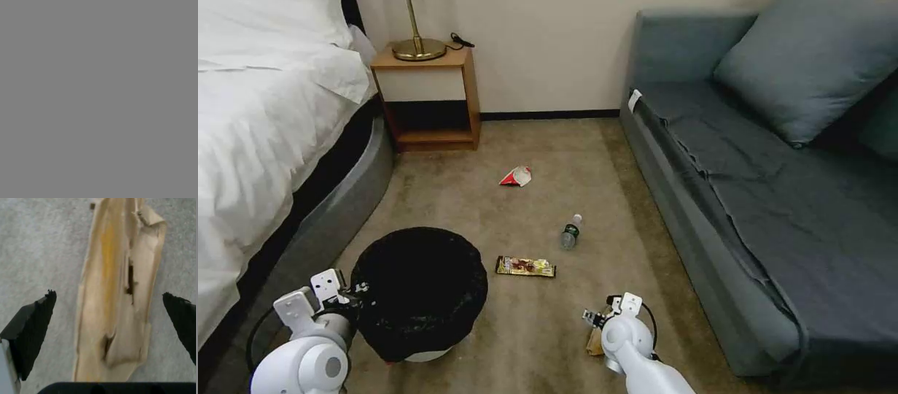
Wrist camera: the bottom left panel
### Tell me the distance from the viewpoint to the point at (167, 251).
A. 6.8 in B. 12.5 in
A.

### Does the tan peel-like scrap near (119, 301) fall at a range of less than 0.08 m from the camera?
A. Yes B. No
B.

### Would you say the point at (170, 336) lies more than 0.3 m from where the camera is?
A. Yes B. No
B.

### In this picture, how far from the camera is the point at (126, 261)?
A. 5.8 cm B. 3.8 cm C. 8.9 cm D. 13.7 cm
D.

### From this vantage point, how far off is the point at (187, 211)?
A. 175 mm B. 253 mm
A.

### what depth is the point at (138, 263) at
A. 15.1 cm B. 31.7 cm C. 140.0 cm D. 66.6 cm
A.

